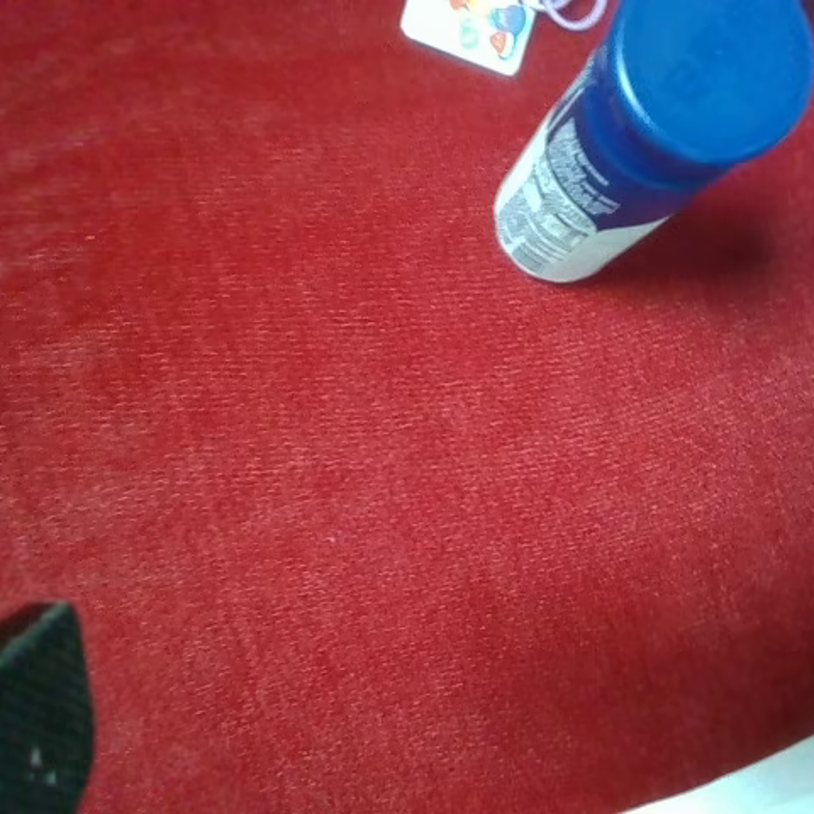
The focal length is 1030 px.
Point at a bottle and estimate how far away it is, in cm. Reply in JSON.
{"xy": [694, 85], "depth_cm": 23.7}
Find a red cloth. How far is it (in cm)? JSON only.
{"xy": [412, 526], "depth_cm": 39.8}
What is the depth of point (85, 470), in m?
0.381
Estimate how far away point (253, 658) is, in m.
0.388
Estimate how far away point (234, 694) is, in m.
0.386
